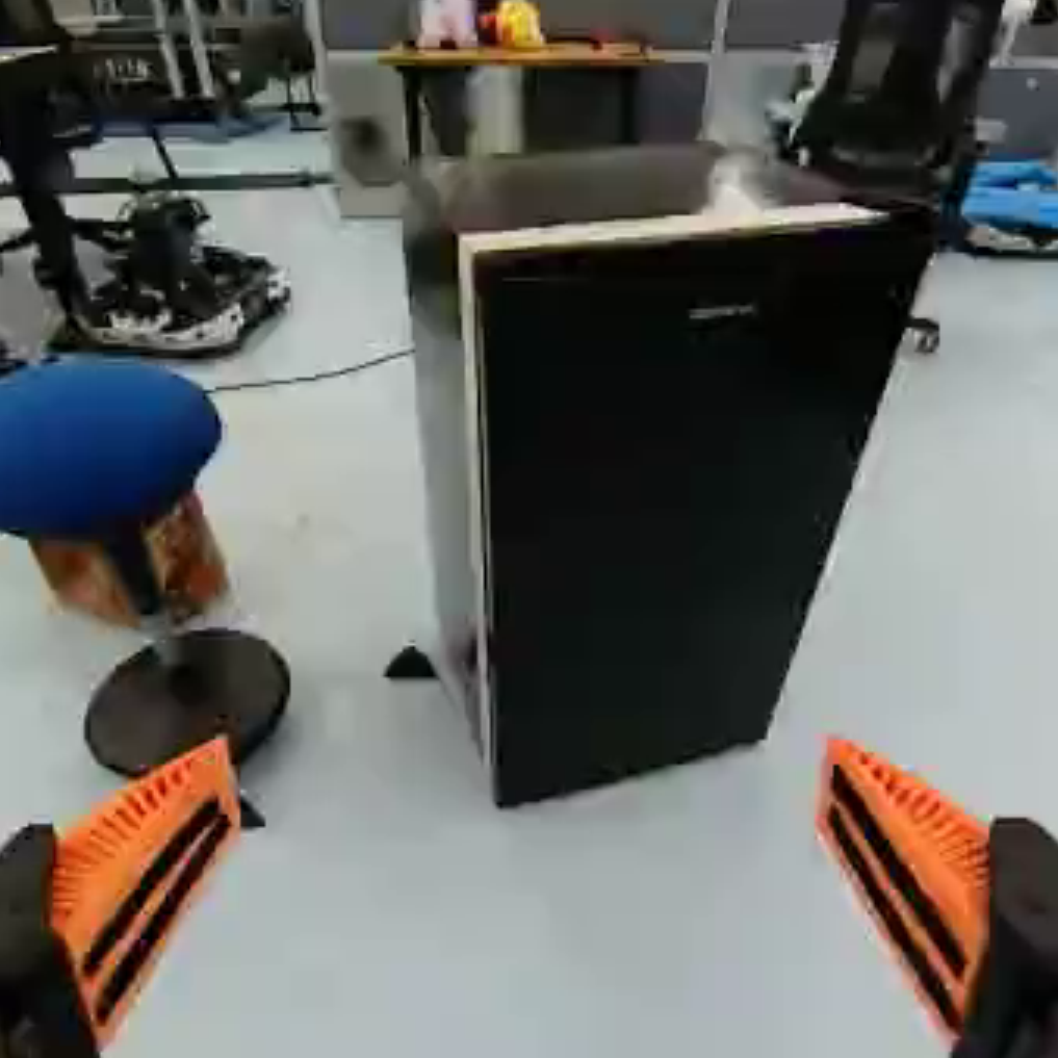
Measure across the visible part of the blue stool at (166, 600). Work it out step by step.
Actual size ≈ 57.7 cm
Opposite edges: (20, 373), (260, 745)
Size in the image = sqrt((260 - 20)^2 + (745 - 373)^2) = 443 px
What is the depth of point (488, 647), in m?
0.92
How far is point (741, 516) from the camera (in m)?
0.86
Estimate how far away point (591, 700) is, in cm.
99.7
